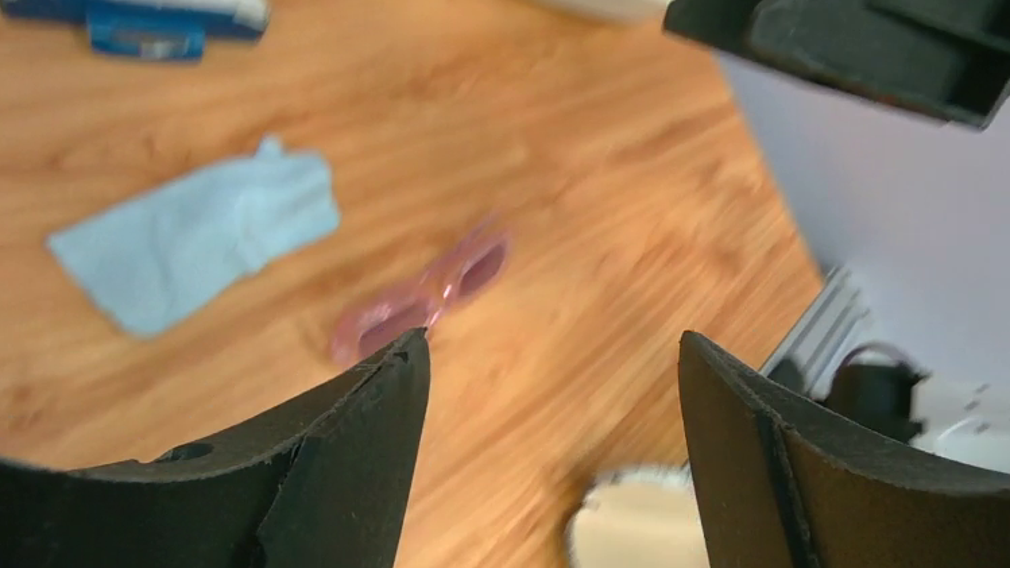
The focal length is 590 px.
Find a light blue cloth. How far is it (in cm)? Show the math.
Pixel: (163, 250)
Edge pixels: (176, 180), (225, 288)
Size in pixels = √((225 − 176)² + (288 − 180)²) = 119 px
Physical size ≈ 6.2 cm
Distance = focal length × physical size / size in pixels = 590 × 6.2 / 119 = 30.7 cm
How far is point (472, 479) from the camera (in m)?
0.375
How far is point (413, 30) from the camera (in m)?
0.431
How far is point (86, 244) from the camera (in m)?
0.277
